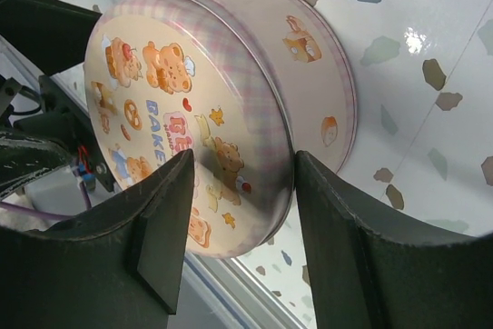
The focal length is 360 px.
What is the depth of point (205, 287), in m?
0.352
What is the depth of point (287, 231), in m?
0.248
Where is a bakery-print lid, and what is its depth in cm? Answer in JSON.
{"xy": [173, 83], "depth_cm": 15.3}
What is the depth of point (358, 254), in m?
0.065
